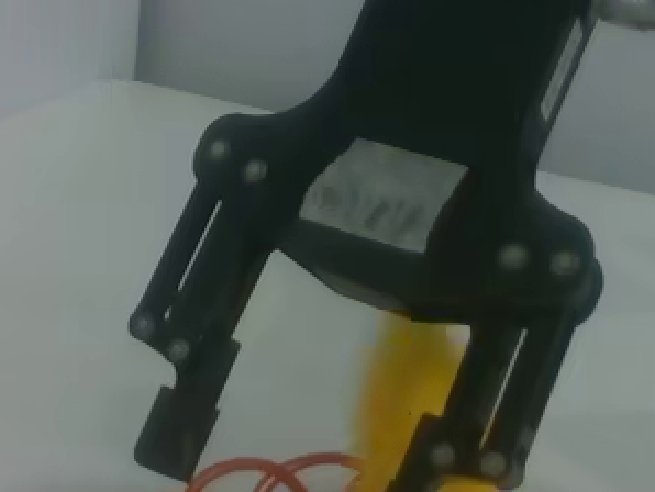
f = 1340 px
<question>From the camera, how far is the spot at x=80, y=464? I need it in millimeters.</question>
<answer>511 mm</answer>
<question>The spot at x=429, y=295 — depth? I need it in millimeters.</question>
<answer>302 mm</answer>
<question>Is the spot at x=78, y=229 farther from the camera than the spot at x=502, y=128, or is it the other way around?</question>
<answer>The spot at x=78, y=229</answer>
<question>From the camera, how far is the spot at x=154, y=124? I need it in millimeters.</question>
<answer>970 mm</answer>
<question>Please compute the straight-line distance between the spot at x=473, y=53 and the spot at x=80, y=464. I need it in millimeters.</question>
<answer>270 mm</answer>
